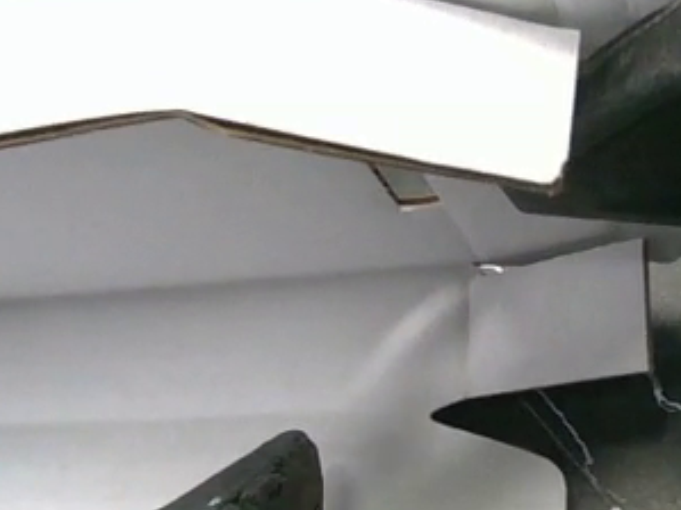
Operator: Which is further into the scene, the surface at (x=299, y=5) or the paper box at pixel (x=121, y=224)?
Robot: That would be the paper box at pixel (x=121, y=224).
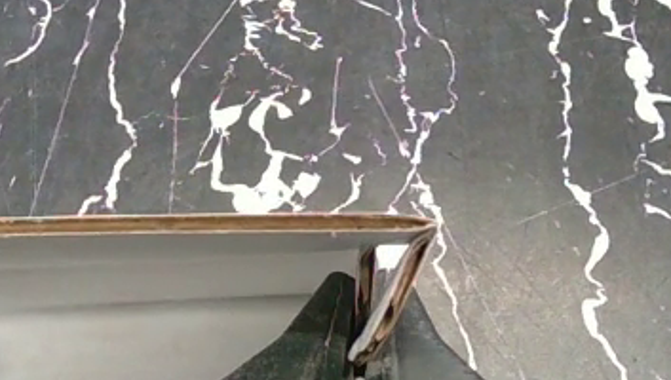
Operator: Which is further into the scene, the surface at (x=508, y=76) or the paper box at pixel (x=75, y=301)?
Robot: That would be the surface at (x=508, y=76).
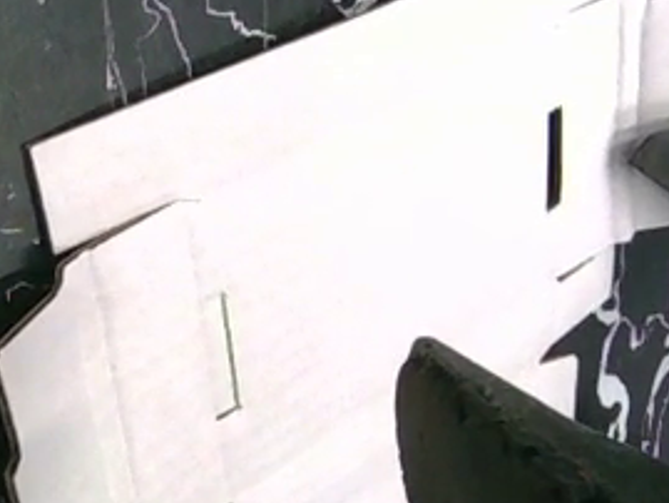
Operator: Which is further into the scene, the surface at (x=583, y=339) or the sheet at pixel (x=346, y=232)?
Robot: That would be the surface at (x=583, y=339).
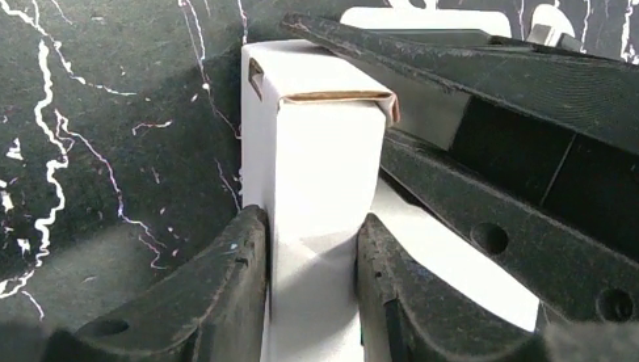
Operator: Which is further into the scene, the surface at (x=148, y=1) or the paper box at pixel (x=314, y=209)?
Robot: That would be the surface at (x=148, y=1).
